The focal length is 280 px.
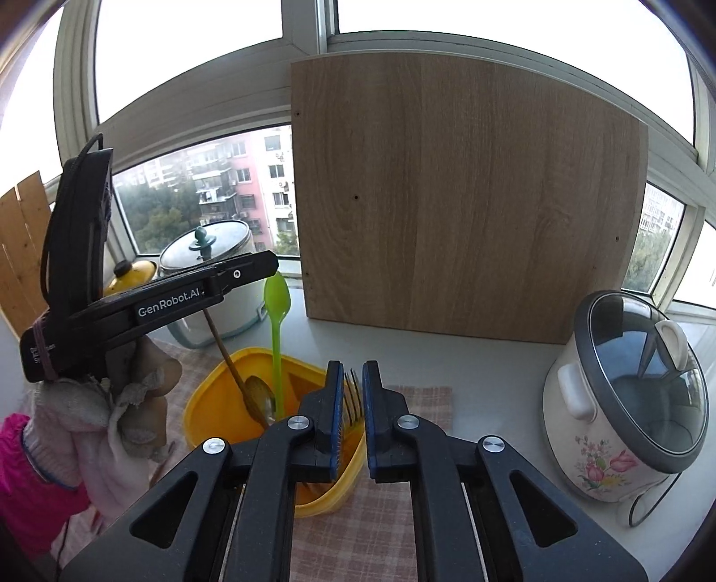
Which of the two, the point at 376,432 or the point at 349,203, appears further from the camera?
the point at 349,203

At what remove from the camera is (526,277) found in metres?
0.346

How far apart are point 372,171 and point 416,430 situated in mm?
325

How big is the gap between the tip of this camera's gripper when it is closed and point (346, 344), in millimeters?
297

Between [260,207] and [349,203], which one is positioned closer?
[349,203]

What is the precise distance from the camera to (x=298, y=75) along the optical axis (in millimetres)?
276

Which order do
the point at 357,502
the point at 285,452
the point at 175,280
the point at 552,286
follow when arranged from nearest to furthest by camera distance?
1. the point at 285,452
2. the point at 175,280
3. the point at 357,502
4. the point at 552,286

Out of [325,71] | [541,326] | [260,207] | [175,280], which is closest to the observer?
[175,280]

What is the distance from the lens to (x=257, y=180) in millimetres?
489

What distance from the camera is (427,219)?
0.344 metres

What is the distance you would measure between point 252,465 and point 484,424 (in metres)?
0.330

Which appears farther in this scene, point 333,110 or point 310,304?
point 310,304

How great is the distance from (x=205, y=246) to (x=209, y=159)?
23.3 cm

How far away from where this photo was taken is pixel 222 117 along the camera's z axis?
34.4cm

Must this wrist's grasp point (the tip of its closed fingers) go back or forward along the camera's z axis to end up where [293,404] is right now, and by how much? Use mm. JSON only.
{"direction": "forward", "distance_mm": 136}

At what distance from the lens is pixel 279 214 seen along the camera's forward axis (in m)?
0.531

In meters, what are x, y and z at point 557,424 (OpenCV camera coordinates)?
(0.231, 0.143, 0.223)

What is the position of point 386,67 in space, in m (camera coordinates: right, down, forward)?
(0.041, -0.285, 0.252)

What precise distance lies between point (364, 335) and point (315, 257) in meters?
0.145

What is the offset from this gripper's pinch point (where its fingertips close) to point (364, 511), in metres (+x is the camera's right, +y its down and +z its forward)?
(0.011, 0.190, 0.099)

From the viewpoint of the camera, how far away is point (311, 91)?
28.6 centimetres

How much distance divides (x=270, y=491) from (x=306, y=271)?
388 millimetres

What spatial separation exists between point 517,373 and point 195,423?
0.417 meters

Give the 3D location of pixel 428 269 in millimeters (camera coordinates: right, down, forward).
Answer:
(106, -40, 380)

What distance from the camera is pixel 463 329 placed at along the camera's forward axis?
415 millimetres

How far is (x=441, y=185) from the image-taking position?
1.042ft

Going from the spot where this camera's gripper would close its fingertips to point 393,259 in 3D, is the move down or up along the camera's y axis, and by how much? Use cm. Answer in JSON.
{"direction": "up", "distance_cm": 9.1}
